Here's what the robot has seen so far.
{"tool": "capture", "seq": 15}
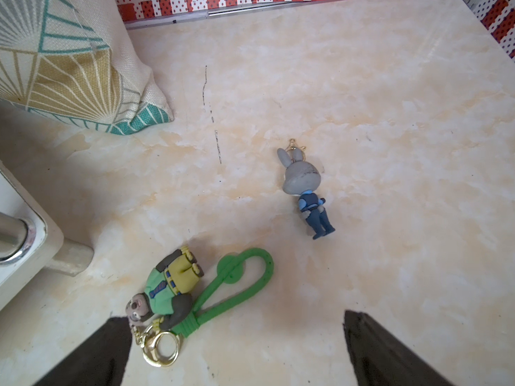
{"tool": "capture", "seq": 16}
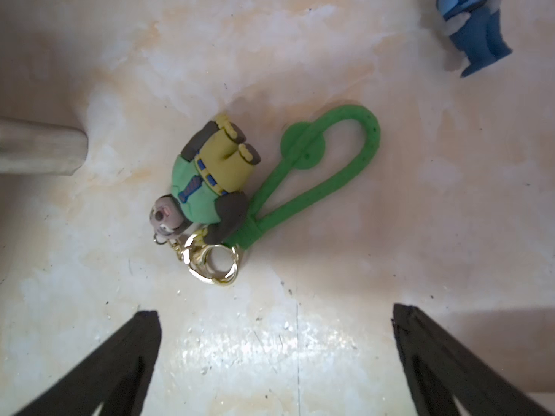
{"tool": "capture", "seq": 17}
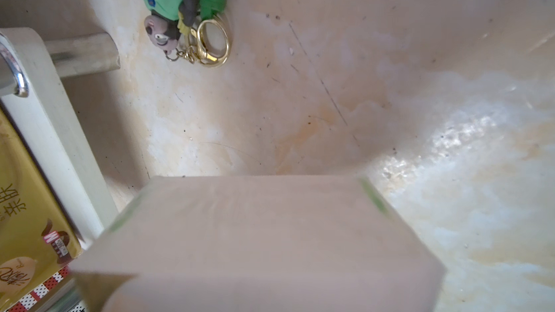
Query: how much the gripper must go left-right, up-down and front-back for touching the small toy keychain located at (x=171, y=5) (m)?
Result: Looks like 0.045 meters left, 0.099 meters up and 0.079 meters forward.
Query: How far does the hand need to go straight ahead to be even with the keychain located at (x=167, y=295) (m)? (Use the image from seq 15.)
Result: 0.067 meters from the fingertips.
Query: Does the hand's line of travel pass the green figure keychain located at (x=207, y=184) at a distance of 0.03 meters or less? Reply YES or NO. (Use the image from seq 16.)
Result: NO
